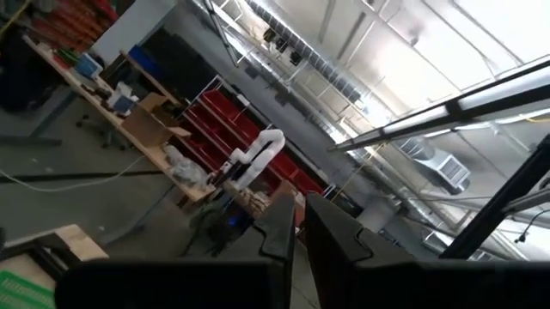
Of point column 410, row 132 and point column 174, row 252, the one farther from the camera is point column 174, row 252.
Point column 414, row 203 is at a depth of 4.8 metres.
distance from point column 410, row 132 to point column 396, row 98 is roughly 1.4 metres
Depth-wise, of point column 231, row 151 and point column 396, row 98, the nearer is point column 396, row 98.
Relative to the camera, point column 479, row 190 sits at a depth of 3.9 metres.
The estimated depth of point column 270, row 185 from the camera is 3.8 metres.
